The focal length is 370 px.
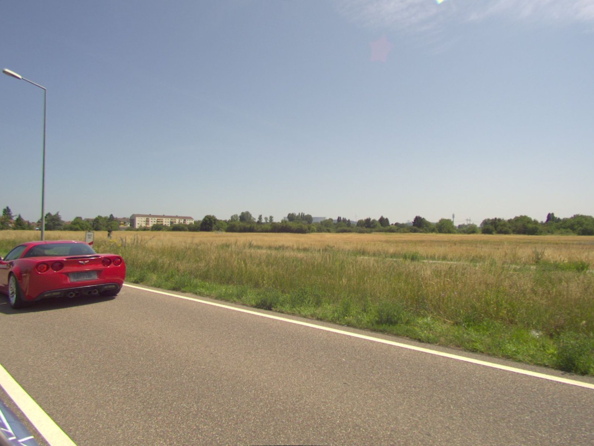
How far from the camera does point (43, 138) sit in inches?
710

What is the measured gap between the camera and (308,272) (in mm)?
8889

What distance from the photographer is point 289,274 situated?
27.7 feet

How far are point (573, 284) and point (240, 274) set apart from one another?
689 centimetres

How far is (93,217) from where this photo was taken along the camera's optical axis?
45.6 feet

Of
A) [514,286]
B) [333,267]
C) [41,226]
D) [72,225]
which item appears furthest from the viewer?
[41,226]

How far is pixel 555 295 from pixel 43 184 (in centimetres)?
2075

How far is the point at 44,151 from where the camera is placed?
18.1 m

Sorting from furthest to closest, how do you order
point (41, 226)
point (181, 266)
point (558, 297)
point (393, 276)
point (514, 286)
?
point (41, 226), point (181, 266), point (393, 276), point (514, 286), point (558, 297)

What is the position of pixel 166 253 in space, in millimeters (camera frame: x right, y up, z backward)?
(-5022, -1125, -14088)

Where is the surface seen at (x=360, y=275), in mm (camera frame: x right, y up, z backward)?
(1545, -1252, -9104)

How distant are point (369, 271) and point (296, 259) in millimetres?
2646

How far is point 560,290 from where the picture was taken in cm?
700

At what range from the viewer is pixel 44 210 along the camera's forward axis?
59.4ft

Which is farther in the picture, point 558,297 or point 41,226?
point 41,226

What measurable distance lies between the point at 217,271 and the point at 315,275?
9.54 feet

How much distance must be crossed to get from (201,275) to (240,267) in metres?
1.54

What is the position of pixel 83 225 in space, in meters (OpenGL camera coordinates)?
(-8.05, -0.08, -13.81)

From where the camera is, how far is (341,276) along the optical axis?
8.47 m

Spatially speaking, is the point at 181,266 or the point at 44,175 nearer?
the point at 181,266

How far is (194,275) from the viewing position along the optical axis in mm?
10495

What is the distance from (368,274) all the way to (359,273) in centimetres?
99
